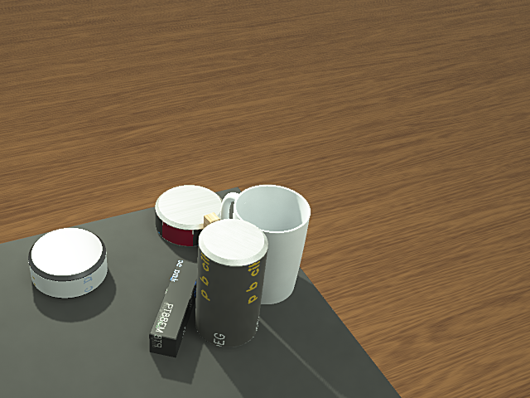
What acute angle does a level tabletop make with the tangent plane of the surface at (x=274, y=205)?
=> 89 degrees
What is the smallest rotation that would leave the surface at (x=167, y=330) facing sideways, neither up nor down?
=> 90 degrees
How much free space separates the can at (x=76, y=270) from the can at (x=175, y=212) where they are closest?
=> 0.076 meters
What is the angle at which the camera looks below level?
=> 38 degrees
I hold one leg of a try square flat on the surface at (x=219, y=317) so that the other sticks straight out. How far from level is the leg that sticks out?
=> 0 degrees
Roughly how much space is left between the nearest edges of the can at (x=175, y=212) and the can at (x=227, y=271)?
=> 0.089 meters
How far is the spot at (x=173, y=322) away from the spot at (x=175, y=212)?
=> 0.165 meters
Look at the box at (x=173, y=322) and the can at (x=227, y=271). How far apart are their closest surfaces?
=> 0.007 meters
